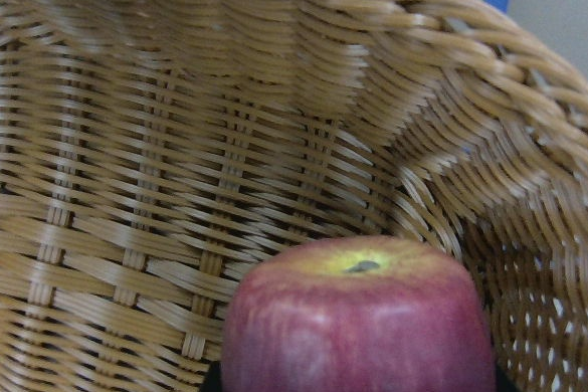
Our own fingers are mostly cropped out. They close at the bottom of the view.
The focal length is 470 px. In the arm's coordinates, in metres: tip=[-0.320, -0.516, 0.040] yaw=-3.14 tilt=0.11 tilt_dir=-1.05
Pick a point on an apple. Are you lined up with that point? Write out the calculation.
Apple: pixel (357, 347)
Going straight down, the gripper lands at: (350, 377)
Gap right in the image ≈ 0.001 m
Gap up in the image ≈ 0.026 m
Image right, in the arm's axes = (cos(yaw), sin(yaw)) = (cos(-3.14), sin(-3.14)) = (-1.000, -0.002)
Image up, in the arm's axes = (-sin(yaw), cos(yaw)) = (0.002, -1.000)
Move = gap right * image right + gap up * image up = 0.001 * (-1.000, -0.002) + 0.026 * (0.002, -1.000) = (-0.001, -0.026) m
New position = tip + move = (-0.320, -0.516) + (-0.001, -0.026) = (-0.321, -0.542) m
Length of the move = sqrt((-0.001)^2 + (-0.026)^2) = 0.026 m
Lined up (within 0.02 m)? 0.026 >= 0.02, so no
